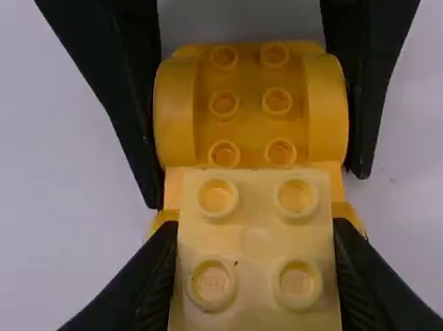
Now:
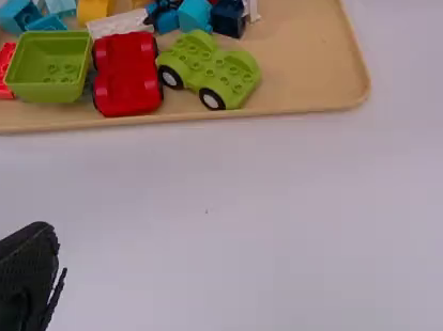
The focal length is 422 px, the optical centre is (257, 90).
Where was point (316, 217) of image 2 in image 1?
out of view
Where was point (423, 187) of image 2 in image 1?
out of view
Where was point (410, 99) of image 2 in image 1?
out of view
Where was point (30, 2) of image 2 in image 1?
out of view
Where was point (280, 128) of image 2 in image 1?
out of view
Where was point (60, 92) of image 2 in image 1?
out of view
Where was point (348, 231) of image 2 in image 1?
out of view
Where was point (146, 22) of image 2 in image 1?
out of view
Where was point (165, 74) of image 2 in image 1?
out of view
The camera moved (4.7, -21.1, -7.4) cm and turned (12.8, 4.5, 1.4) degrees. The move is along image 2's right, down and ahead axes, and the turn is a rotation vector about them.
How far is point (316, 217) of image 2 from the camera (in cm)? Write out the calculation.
Match in image 1: out of view, so can't triangulate
Estimated depth ≈ 34.3 cm
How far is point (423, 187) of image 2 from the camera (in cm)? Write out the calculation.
Match in image 1: out of view, so can't triangulate
Estimated depth ≈ 36.5 cm
